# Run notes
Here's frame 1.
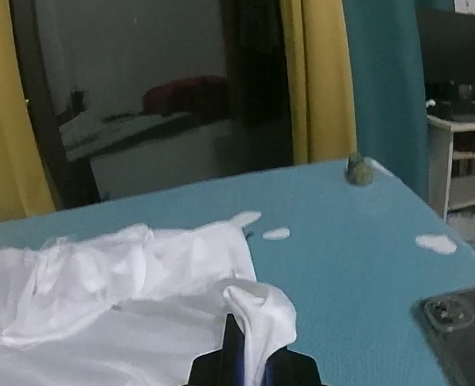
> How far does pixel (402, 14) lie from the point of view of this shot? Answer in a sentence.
Looking through the camera, pixel (402, 14) is about 84.0cm away.
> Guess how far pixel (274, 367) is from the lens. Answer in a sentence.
From the viewpoint of this photo, pixel (274, 367) is 8.6cm away.
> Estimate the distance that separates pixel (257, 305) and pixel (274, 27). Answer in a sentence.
As the crow flies, pixel (257, 305) to pixel (274, 27) is 112.7cm.
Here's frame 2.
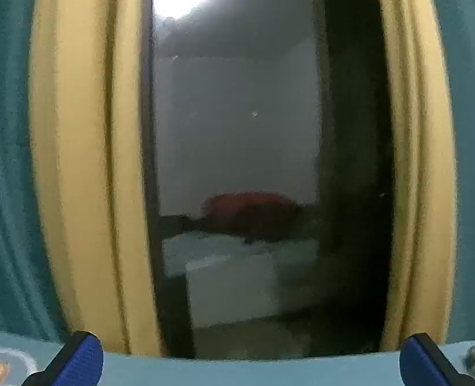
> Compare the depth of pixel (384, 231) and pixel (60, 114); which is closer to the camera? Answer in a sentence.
Out of pixel (384, 231) and pixel (60, 114), closest to the camera is pixel (60, 114).
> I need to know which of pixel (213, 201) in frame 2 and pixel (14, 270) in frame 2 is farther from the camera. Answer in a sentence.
Between pixel (14, 270) in frame 2 and pixel (213, 201) in frame 2, the one that lies farther from the camera is pixel (213, 201) in frame 2.
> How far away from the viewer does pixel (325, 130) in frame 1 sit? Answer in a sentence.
The distance from the camera to pixel (325, 130) in frame 1 is 88.8cm.
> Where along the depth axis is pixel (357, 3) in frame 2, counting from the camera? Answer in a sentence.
Measured from the camera, pixel (357, 3) in frame 2 is 105.9cm away.
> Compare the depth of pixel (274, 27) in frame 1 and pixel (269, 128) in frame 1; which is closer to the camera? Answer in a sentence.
Depth-wise, of pixel (274, 27) in frame 1 and pixel (269, 128) in frame 1, the nearer is pixel (274, 27) in frame 1.
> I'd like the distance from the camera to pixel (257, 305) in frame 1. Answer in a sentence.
The camera is separated from pixel (257, 305) in frame 1 by 11.5cm.
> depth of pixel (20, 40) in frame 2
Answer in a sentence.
The camera sees pixel (20, 40) in frame 2 at a depth of 67.7cm.
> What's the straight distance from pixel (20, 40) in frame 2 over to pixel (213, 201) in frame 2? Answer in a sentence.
A string stretched from pixel (20, 40) in frame 2 to pixel (213, 201) in frame 2 would measure 69.1cm.
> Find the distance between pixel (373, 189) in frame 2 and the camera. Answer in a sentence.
Along the camera's viewing axis, pixel (373, 189) in frame 2 is 110.6cm out.
